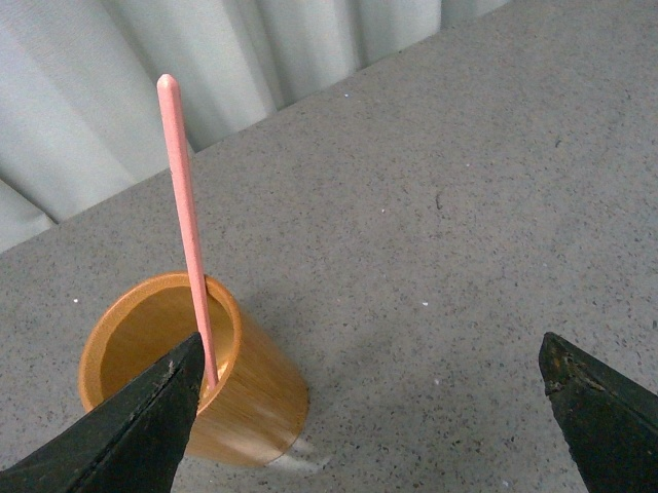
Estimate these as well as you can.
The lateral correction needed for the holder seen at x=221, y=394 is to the left.
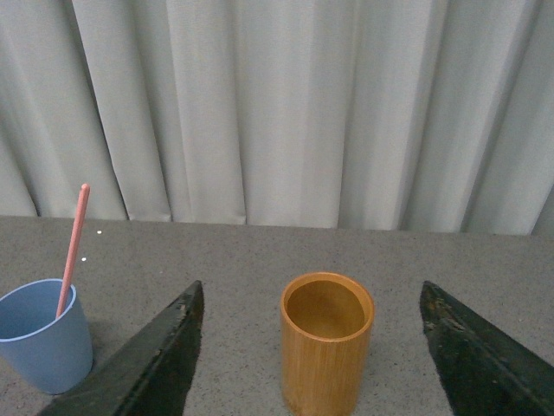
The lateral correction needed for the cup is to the left.
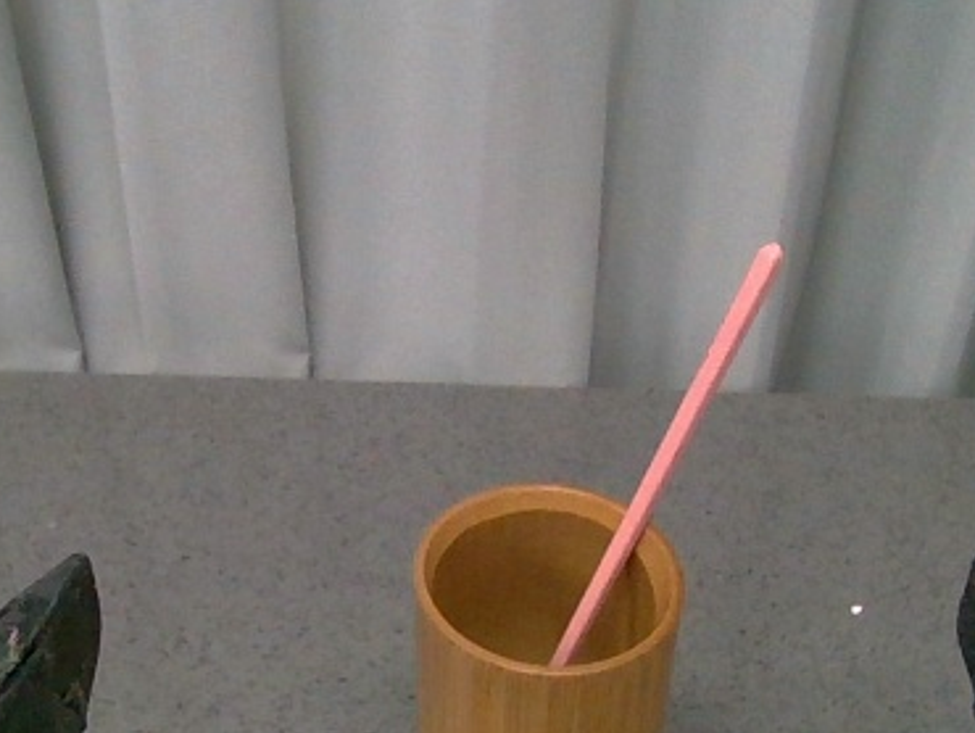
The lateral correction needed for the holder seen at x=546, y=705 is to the right.
